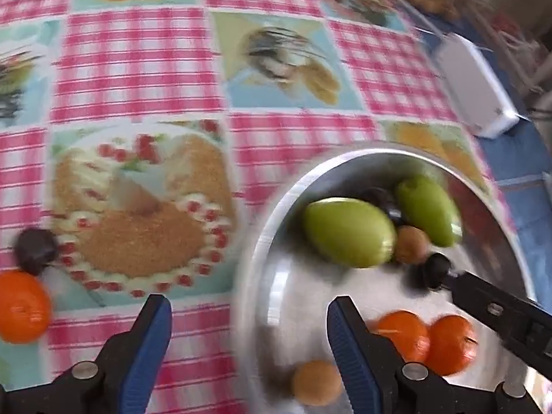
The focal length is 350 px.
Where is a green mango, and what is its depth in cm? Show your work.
Location: (347, 230)
Opposite edges: (349, 198), (349, 266)
Size in the image = 266 - 198 = 68 px
True size: about 3.8 cm
Depth = focal length * true size / size in the image = 350 * 3.8 / 68 = 19.6 cm
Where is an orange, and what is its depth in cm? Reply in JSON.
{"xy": [16, 303], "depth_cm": 13.4}
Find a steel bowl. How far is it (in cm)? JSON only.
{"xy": [286, 288], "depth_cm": 19.5}
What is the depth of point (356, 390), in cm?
8.3
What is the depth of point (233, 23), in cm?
27.7
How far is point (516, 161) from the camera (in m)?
0.312
